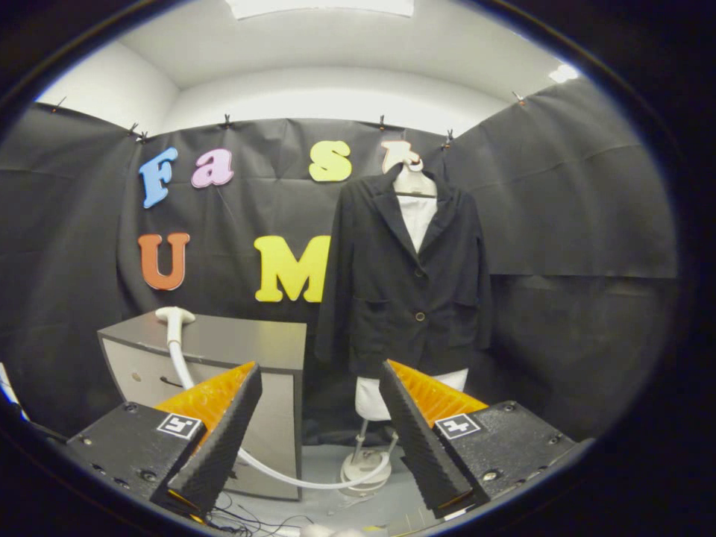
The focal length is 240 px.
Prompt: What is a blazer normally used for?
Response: It is worn over other clothes on the upper body, often to look smart.

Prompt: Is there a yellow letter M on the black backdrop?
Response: Yes, there is.

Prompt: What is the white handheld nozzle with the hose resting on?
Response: The grey cabinet

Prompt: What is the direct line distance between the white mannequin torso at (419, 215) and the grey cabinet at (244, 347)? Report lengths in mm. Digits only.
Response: 575

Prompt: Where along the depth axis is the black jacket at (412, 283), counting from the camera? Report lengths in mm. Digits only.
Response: 604

